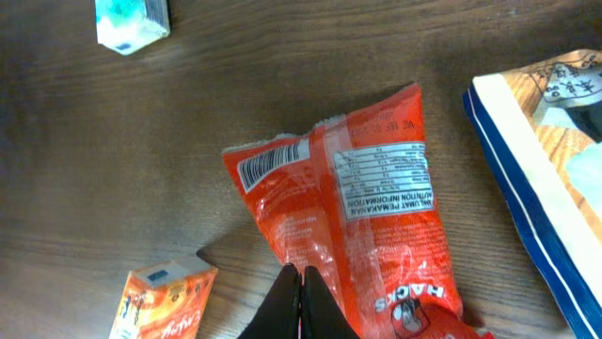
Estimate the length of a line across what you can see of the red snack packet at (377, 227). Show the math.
Physical span: about 7.4 cm
Edges: (275, 251), (437, 213)
Span in the image = sqrt((437 - 275)^2 + (251 - 213)^2) = 166 px
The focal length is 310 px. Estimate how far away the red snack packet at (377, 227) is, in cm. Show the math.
Distance = focal length * physical span / span in the image = 310 * 7.4 / 166 = 13.8 cm
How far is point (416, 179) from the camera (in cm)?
13.4
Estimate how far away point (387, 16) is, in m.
0.167
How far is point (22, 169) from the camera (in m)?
0.339
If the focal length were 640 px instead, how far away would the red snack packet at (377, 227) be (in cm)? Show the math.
Distance = focal length * physical span / span in the image = 640 * 7.4 / 166 = 28.5 cm
